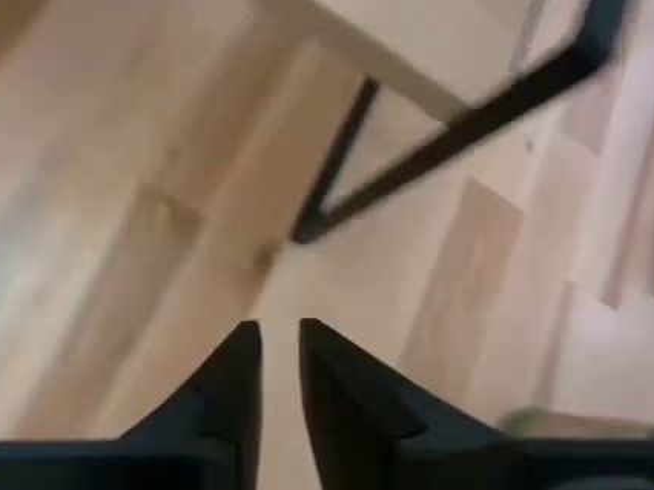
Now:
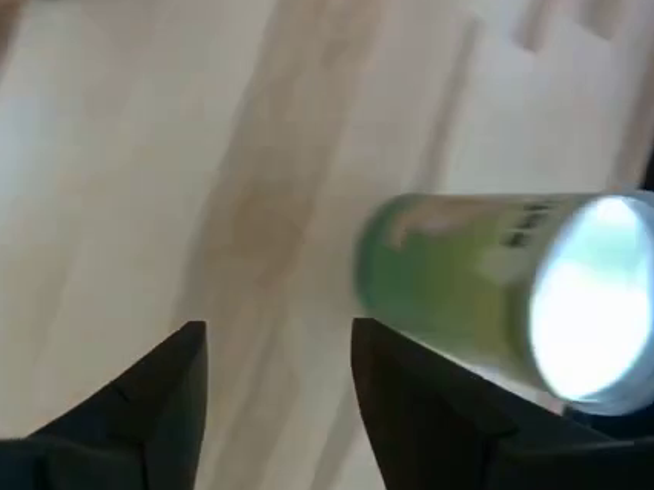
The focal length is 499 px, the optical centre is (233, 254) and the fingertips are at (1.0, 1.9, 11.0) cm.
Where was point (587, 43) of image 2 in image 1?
out of view
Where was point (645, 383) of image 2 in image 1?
out of view
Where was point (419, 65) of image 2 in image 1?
[533, 311]
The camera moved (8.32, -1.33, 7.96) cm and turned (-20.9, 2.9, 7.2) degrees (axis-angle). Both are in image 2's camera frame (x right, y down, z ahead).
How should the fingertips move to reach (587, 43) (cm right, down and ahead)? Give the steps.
In image 1: out of view, so can't triangulate
Depth: about 26.0 cm
Right of the camera: about 18.7 cm
Down from the camera: about -11.2 cm
From the fingertips = (right, down, depth) - fingertips = (18.7, -11.2, 26.0) - (1.0, 1.9, 11.0) = (17.7, -13.1, 15.0) cm
If I closed now, would that point be between the fingertips? no
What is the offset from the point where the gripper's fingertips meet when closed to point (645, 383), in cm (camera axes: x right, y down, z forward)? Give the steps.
In image 1: out of view, so can't triangulate
Depth: about 16.1 cm
Right of the camera: about 13.5 cm
Down from the camera: about 4.2 cm
From the fingertips = (right, down, depth) - fingertips = (13.5, 4.2, 16.1) - (1.0, 1.9, 11.0) = (12.5, 2.3, 5.1) cm
If I closed now, would that point be between the fingertips? no
